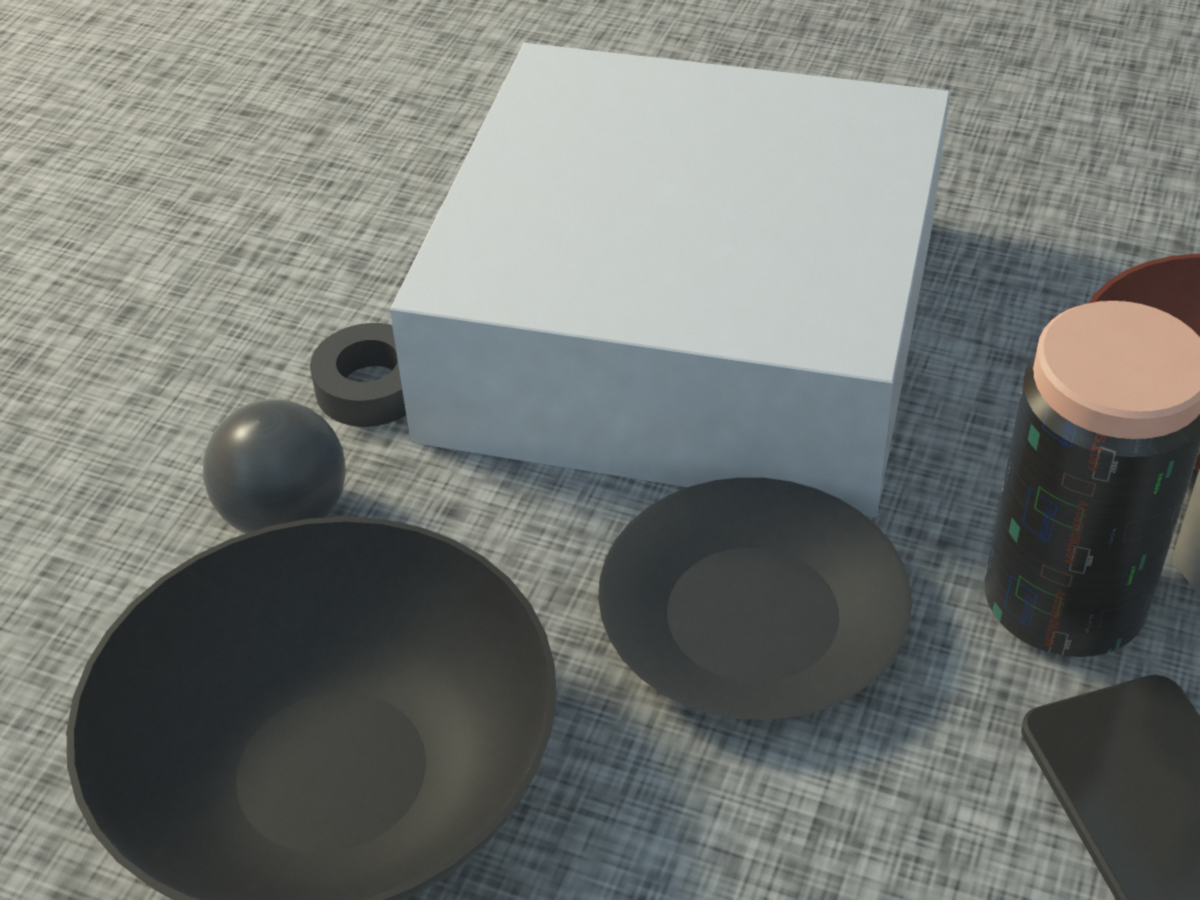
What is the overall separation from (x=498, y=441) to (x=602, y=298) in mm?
97

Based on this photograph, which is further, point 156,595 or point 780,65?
point 780,65

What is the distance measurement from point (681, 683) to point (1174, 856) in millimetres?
212

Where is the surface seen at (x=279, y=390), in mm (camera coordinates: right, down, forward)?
(-168, -31, 912)

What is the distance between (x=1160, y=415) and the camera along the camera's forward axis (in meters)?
0.666

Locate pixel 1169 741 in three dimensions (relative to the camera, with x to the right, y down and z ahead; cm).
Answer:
(24.0, 12.3, 73.3)

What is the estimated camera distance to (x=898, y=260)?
2.719 feet

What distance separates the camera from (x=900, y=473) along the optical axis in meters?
0.857

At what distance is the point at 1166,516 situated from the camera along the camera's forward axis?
71.2 cm

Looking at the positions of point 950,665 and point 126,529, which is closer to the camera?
point 950,665

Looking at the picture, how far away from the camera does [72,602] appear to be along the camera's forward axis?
81.6 cm

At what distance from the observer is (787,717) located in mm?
735

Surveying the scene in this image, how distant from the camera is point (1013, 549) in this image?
748mm

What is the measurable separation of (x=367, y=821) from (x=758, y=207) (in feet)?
1.158

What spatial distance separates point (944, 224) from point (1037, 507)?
0.311 metres

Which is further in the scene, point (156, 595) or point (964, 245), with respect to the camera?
point (964, 245)

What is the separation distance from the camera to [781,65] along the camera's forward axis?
1.105 m
